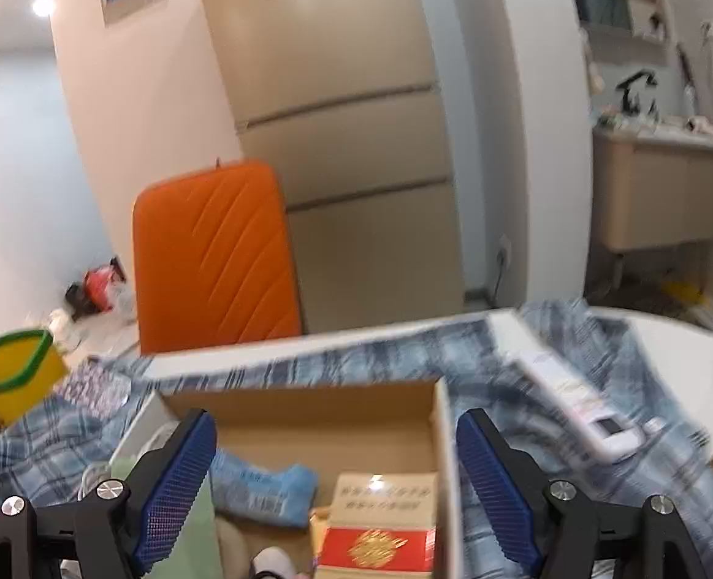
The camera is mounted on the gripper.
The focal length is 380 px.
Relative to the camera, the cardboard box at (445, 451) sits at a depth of 20.2 cm.
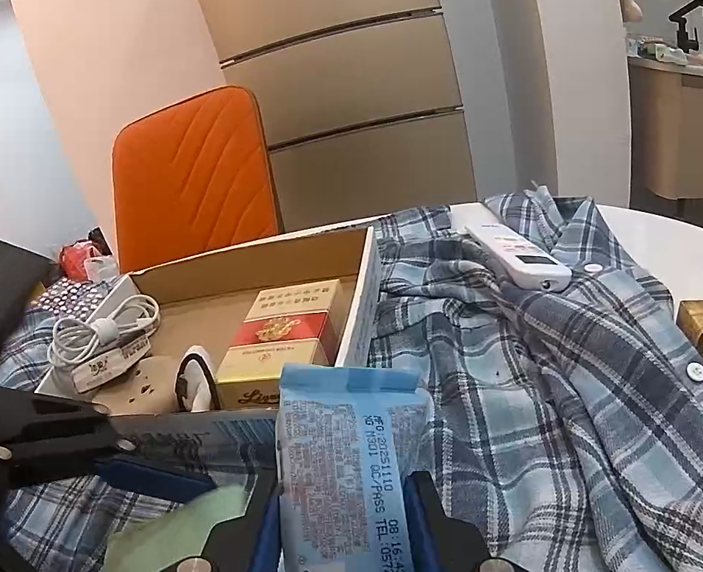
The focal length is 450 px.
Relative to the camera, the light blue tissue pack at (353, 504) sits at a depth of 9.2 cm.
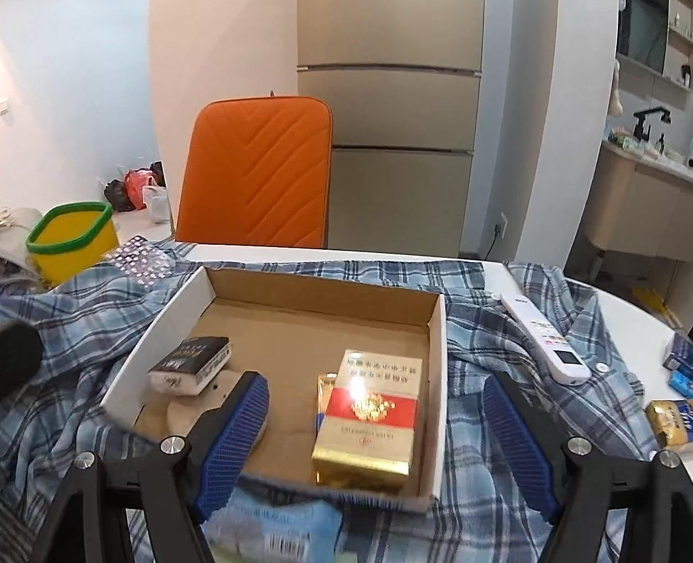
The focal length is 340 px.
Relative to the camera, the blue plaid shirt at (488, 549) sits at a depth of 14.5 cm.
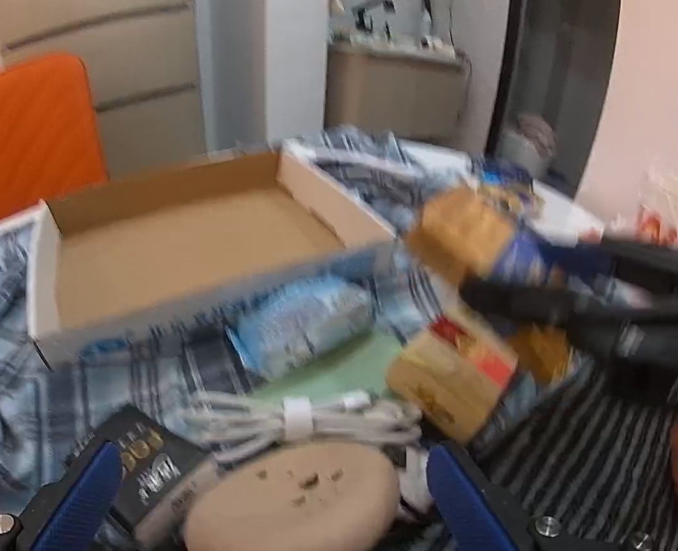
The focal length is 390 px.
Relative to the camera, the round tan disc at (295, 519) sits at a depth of 10.7 cm.
